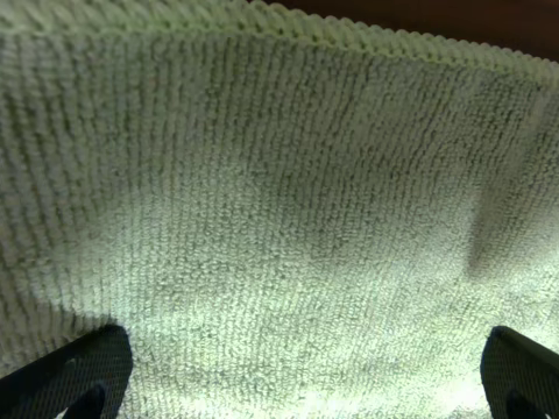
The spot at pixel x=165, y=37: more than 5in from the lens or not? no
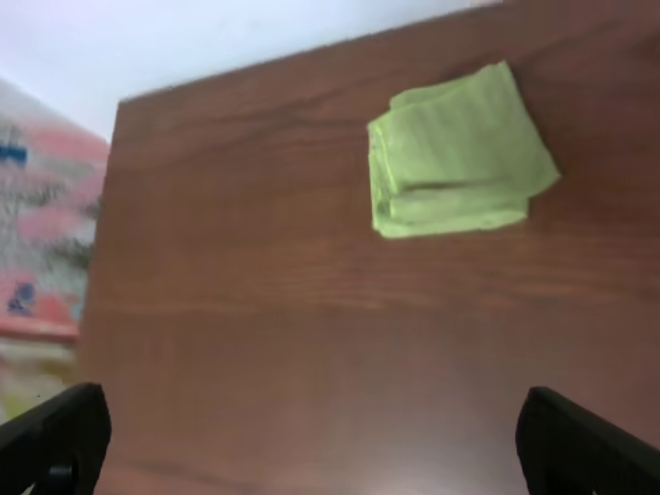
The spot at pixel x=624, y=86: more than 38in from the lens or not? no
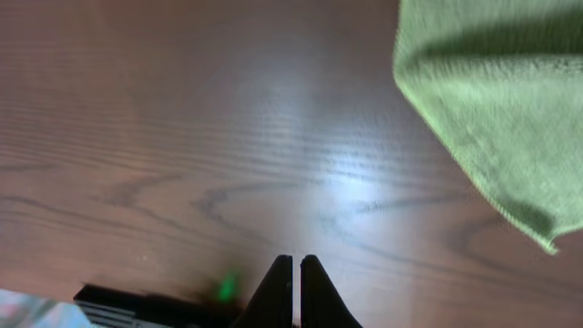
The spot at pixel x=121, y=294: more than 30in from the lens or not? no
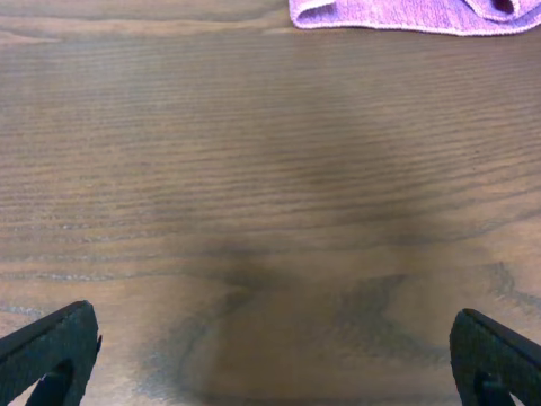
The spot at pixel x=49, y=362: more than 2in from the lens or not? yes
